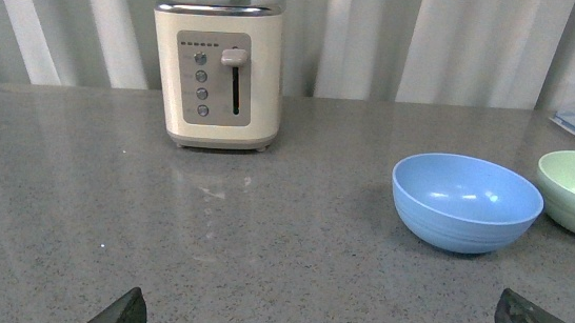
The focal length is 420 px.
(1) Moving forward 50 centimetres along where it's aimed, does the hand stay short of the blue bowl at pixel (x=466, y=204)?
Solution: No
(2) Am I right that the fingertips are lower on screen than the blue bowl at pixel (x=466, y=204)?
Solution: Yes.
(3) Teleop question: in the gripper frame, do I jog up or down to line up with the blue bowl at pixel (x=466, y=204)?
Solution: You'd move down.
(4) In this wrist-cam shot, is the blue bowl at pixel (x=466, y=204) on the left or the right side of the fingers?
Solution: The answer is right.
